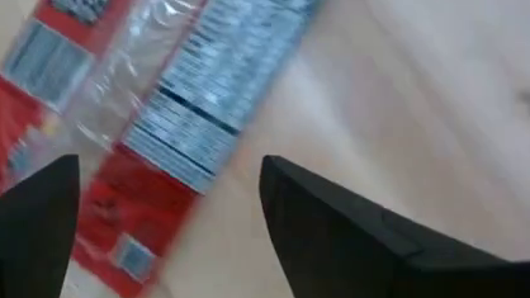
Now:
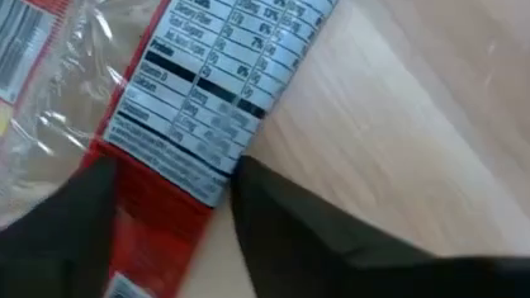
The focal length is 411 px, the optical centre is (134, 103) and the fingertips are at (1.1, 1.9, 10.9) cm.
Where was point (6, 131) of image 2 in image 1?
[53, 132]
